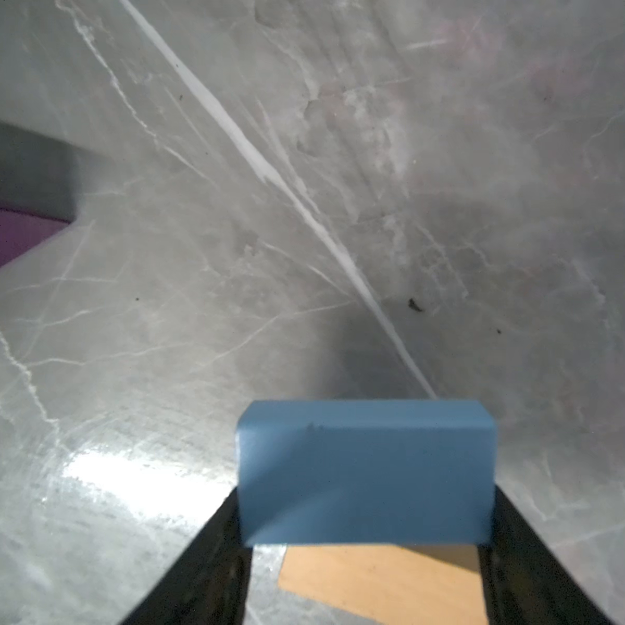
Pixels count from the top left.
Input: Length of the blue block (longest side)? Roughly is fine.
Output: About 6 centimeters.
Input: What's the camera depth reading for the blue block? Roughly is fine.
Output: About 8 centimeters.
